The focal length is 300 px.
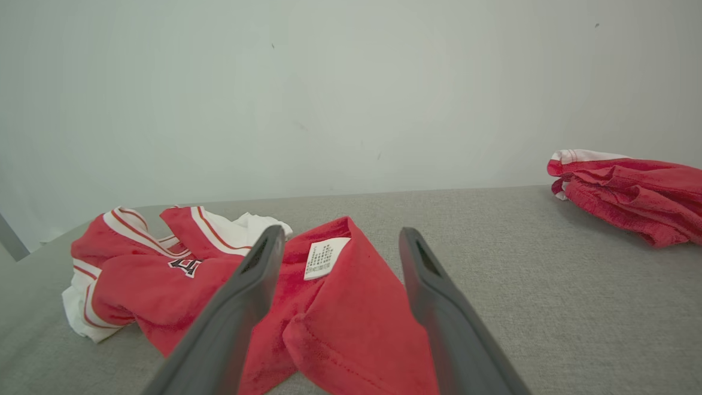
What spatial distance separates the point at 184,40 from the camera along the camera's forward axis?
22.81 inches

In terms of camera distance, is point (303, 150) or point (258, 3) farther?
point (303, 150)

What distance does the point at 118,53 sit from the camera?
613 millimetres

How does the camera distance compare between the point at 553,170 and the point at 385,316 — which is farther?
the point at 553,170

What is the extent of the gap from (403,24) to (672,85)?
464 millimetres

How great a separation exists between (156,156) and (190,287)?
0.655 meters

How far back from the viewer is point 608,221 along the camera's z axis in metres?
0.280

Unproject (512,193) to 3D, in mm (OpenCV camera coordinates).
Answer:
(217, -5, 397)

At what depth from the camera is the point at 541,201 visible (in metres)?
0.367

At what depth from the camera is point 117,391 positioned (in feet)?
0.685

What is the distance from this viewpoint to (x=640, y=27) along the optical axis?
44.1 centimetres

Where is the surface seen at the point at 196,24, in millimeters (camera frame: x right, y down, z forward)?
(-305, -343, 561)

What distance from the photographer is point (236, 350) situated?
2.78 inches

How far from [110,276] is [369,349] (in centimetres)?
24.4

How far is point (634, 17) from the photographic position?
0.437 m

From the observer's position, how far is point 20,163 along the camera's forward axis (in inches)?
32.27

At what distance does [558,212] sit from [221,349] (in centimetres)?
38.2

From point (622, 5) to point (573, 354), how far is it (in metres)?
0.543

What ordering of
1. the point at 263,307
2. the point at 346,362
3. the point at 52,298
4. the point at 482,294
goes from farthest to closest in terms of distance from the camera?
the point at 52,298 > the point at 482,294 > the point at 346,362 > the point at 263,307

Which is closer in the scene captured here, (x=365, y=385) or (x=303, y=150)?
(x=365, y=385)

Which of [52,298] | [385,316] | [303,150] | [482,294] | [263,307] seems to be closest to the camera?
[263,307]

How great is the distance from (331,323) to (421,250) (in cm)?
7.2

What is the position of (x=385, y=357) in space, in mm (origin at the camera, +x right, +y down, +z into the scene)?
(18, 83, 153)
